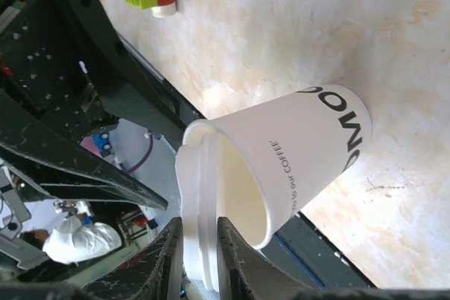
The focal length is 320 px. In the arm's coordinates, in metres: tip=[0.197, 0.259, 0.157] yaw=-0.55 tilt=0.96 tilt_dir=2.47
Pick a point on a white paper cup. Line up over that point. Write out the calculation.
White paper cup: pixel (286, 143)
Going straight down, the gripper lands at: (279, 177)
Error right in the image ≈ -0.011 m, after correcting for the viewing angle (in raw pixels, the point is right of the landing spot)
Error up in the image ≈ 0.010 m
Image right, in the arm's axes = (cos(yaw), sin(yaw)) = (cos(-0.55), sin(-0.55)) = (0.853, -0.523)
Image up, in the arm's axes = (-sin(yaw), cos(yaw)) = (0.523, 0.853)
Move = error right * image right + error up * image up = -0.011 * (0.853, -0.523) + 0.010 * (0.523, 0.853) = (-0.004, 0.014) m
Target = tip + move = (0.197, 0.259) + (-0.004, 0.014) = (0.193, 0.273) m
Length of the move = sqrt((-0.004)^2 + 0.014^2) = 0.015 m
Lined up already (within 0.02 m)? 0.015 < 0.02, so yes
